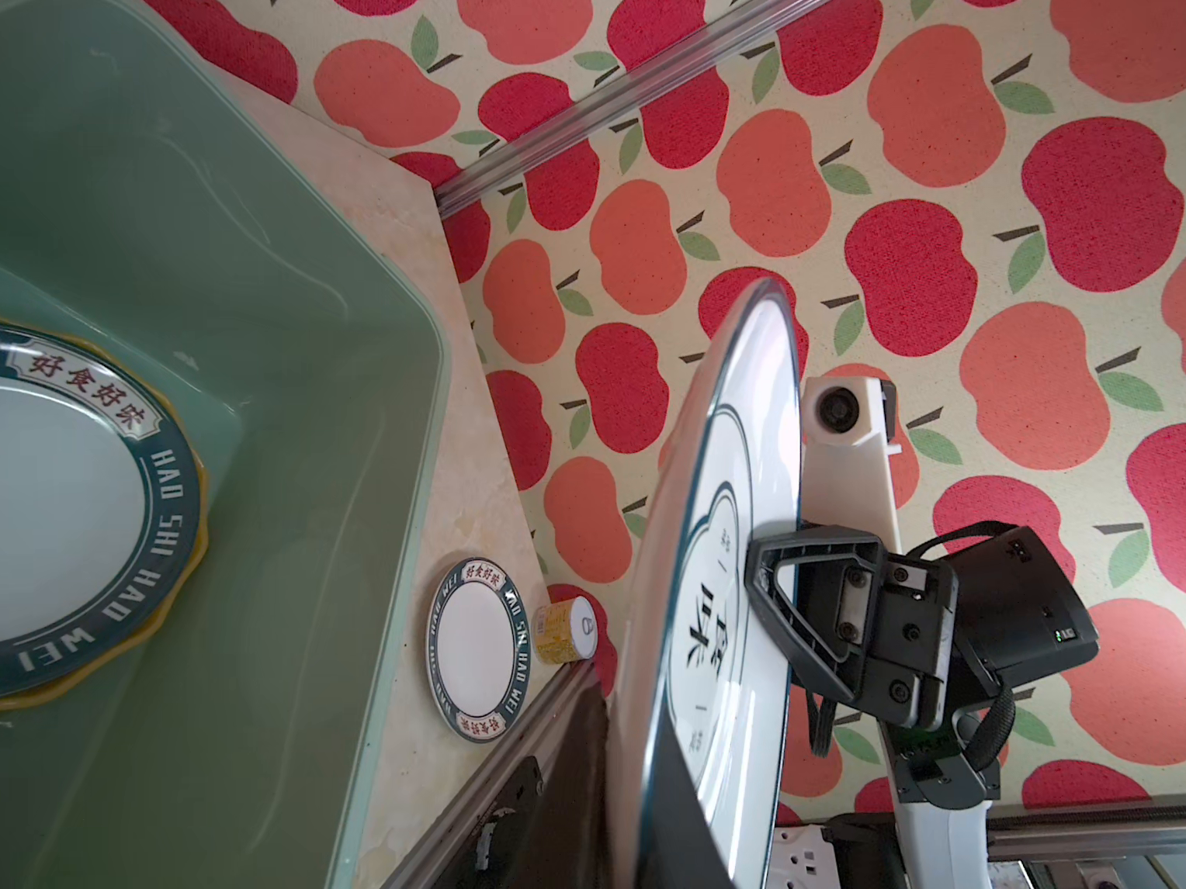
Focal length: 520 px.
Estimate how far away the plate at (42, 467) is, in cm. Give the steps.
Real size ≈ 18.6 cm
Edges: (45, 334), (45, 699)
Size in the image = 699 - 334 = 365 px
Depth = focal length * real size / size in the image = 520 * 18.6 / 365 = 26.5 cm
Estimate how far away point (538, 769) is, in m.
0.62
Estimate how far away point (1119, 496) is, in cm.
59.8
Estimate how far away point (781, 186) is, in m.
0.71
